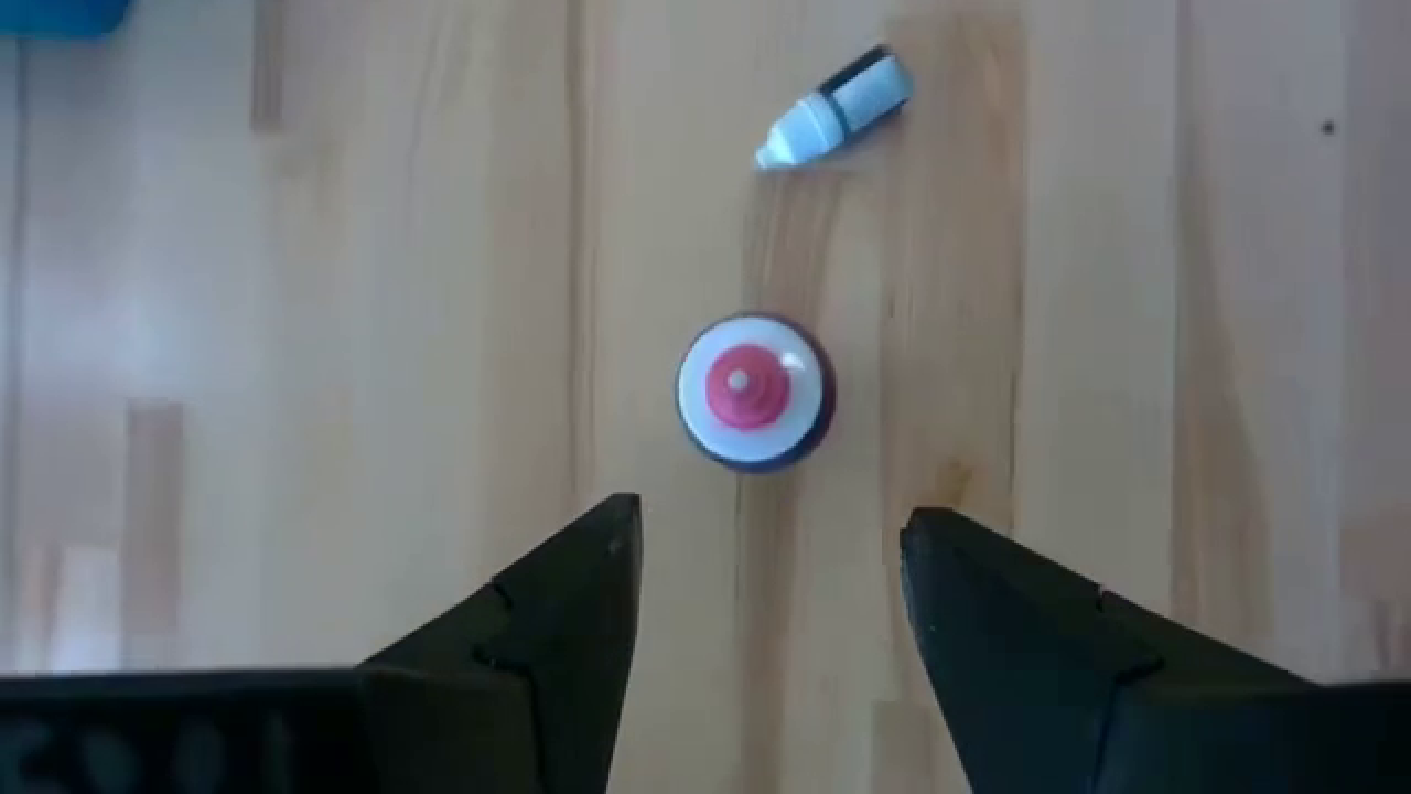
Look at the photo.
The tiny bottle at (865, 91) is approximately 1.7 cm in width.
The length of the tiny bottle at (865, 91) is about 5.0 cm.
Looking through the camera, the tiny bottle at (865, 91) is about 20.7 cm away.
